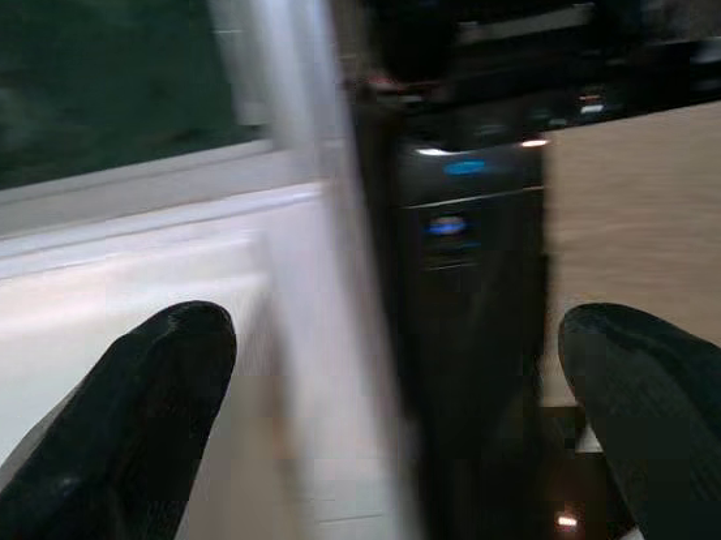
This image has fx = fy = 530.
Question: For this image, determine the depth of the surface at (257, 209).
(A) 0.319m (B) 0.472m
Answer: (A)

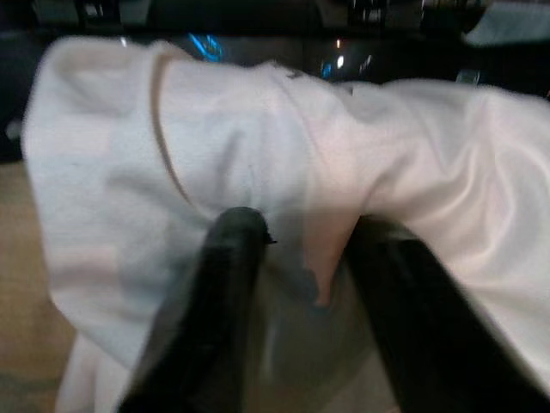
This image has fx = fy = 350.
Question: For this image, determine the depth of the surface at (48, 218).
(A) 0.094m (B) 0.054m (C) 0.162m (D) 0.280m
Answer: (A)

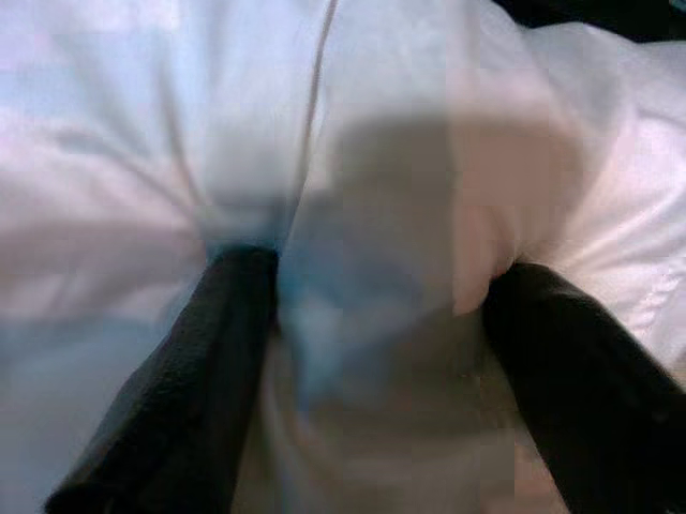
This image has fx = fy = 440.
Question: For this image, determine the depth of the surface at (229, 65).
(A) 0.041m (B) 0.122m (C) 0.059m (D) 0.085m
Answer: (D)

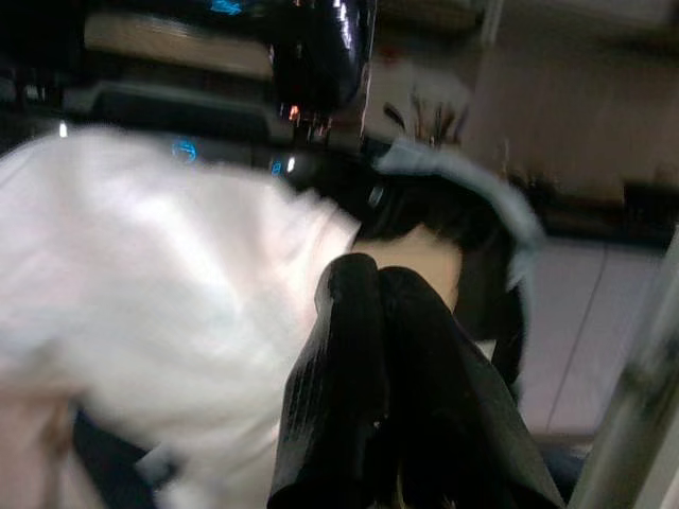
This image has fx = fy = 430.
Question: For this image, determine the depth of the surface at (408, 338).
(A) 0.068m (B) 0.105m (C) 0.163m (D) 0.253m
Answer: (A)

